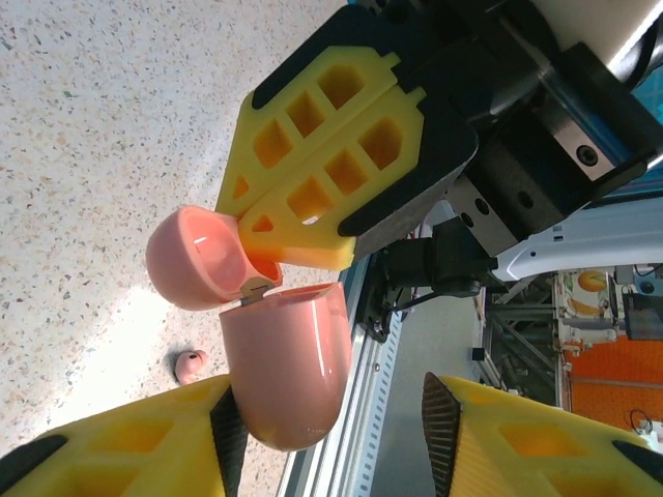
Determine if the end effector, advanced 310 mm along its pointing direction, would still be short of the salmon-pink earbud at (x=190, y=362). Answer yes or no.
No

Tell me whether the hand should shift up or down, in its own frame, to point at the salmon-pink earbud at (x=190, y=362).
Down

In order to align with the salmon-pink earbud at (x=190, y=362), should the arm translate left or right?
Left

